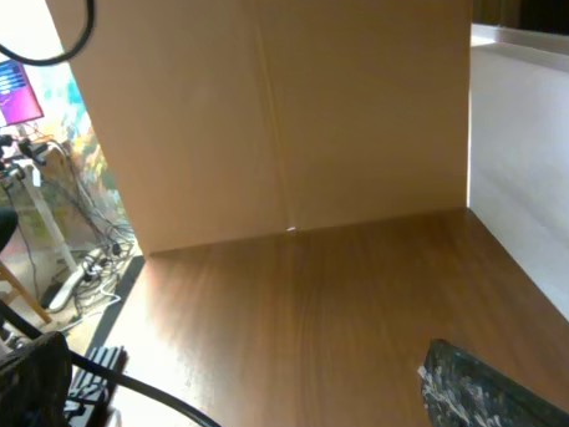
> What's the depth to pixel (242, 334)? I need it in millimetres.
About 737 millimetres
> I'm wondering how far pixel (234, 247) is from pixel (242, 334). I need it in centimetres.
About 30.2 centimetres
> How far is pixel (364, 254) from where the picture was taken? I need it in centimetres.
About 89.5 centimetres
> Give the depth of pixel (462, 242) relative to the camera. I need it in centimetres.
About 88.2 centimetres
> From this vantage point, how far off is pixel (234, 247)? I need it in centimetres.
About 100.2 centimetres
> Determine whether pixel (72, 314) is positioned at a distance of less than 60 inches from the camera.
No
